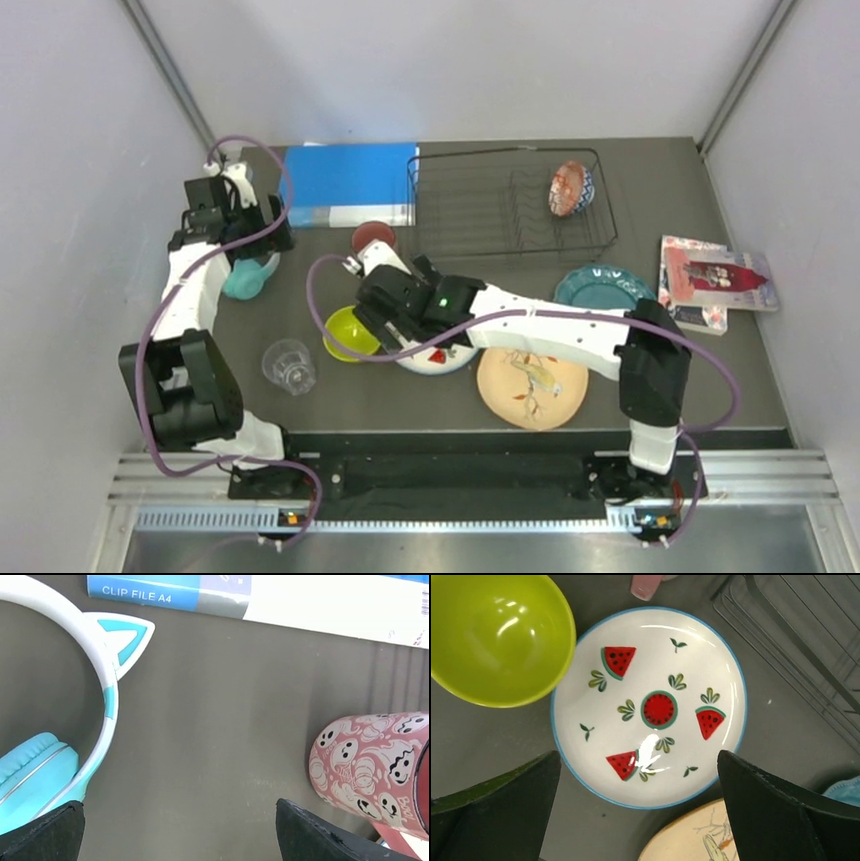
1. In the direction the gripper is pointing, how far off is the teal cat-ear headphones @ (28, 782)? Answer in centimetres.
3.6 centimetres
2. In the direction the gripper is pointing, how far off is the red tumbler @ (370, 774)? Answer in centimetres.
5.9 centimetres
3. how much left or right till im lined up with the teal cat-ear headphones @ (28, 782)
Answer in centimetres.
left: 8.9 centimetres
